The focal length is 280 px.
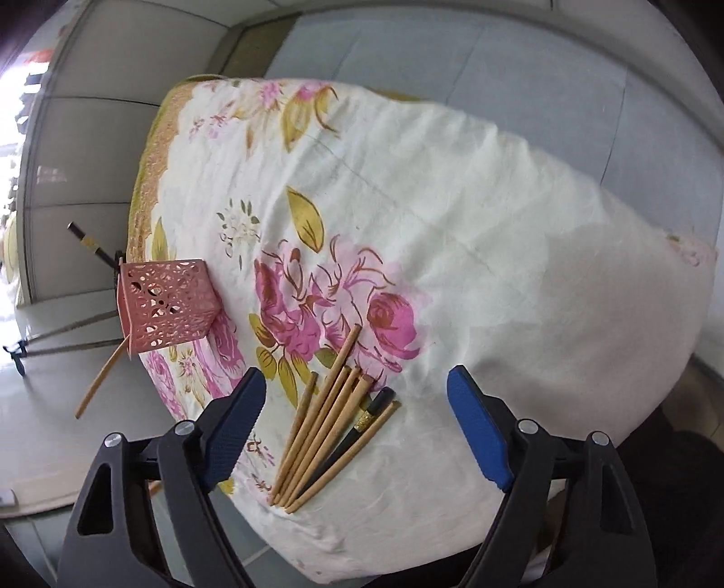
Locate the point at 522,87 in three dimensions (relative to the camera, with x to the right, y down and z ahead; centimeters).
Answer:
(28.3, -36.2, 30.7)

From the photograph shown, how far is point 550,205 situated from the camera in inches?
3.89

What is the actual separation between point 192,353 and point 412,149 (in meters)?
0.354

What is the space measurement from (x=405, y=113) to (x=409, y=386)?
0.158 meters

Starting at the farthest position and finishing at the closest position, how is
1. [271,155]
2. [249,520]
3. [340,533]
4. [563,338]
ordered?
[249,520] → [340,533] → [271,155] → [563,338]

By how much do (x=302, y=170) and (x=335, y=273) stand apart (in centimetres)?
7.7

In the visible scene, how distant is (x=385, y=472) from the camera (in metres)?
0.172

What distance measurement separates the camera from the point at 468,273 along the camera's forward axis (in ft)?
0.417

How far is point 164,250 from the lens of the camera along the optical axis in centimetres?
34.3

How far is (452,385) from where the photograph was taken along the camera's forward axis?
11.0 cm

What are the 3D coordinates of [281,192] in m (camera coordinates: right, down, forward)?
(-0.055, -0.078, 0.189)

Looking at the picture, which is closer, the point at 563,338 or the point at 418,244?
the point at 563,338

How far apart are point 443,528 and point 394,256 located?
7.96 inches

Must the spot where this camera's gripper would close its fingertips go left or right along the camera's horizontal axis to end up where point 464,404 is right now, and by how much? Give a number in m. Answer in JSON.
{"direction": "right", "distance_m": 0.040}

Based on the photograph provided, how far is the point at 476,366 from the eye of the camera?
13.0 centimetres

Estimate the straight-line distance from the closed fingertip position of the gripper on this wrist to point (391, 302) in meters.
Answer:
0.046

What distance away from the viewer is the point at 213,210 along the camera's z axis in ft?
0.831

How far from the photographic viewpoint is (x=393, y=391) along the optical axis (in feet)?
0.528

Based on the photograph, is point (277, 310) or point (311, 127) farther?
point (277, 310)

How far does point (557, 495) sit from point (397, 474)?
115 millimetres

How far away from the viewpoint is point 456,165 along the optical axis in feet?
0.398

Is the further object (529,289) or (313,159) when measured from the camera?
(313,159)

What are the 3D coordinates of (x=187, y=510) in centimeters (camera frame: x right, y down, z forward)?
(-3.7, 4.7, 3.9)

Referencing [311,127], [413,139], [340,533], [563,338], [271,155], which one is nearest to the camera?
[563,338]

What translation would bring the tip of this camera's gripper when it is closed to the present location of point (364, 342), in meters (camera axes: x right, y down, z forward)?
(0.003, -0.010, 0.040)

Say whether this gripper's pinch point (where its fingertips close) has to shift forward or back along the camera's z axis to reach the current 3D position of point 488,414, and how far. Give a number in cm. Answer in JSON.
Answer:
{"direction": "back", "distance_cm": 5.1}

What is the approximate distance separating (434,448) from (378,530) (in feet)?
0.408
